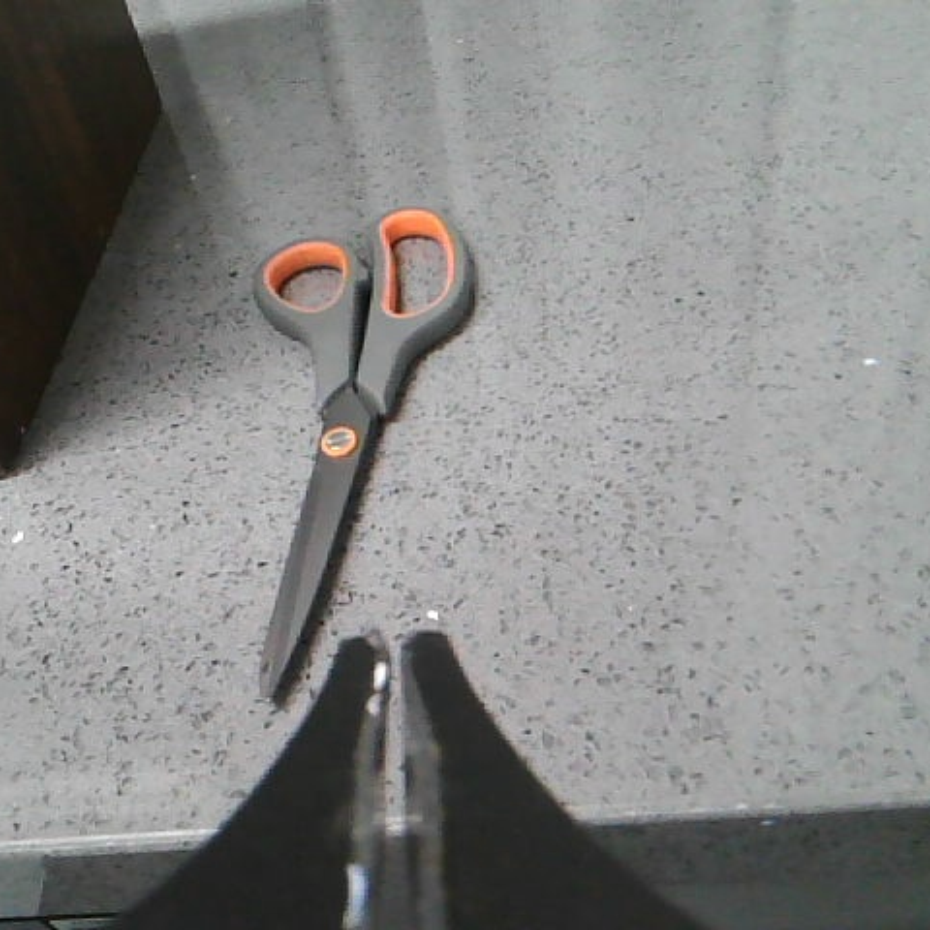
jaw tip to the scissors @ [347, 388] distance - 19 centimetres
